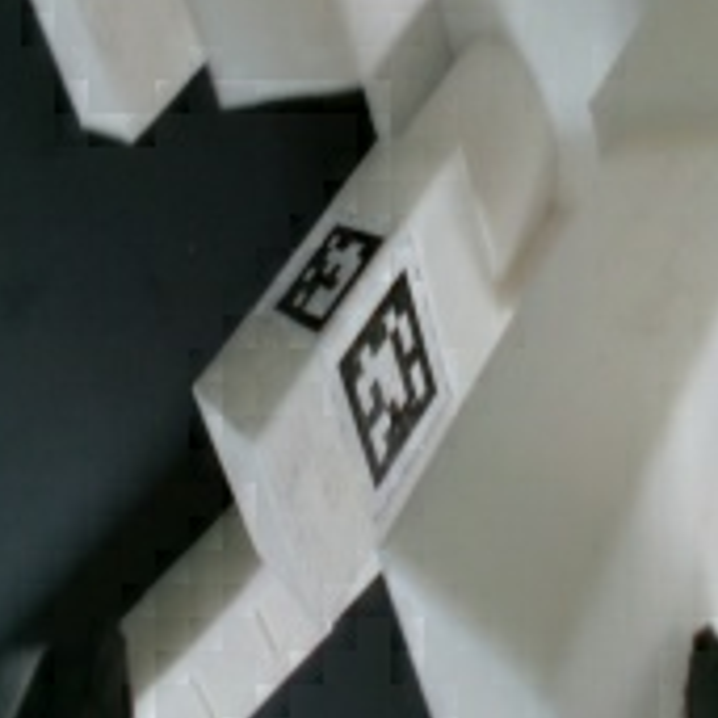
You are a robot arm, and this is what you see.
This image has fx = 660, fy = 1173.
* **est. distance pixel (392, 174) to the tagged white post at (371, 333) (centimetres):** 3.1
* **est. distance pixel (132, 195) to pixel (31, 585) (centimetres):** 7.2
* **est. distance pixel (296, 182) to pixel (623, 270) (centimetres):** 10.4
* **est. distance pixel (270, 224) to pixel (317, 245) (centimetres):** 1.5
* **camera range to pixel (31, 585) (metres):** 0.194
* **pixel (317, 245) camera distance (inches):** 7.4
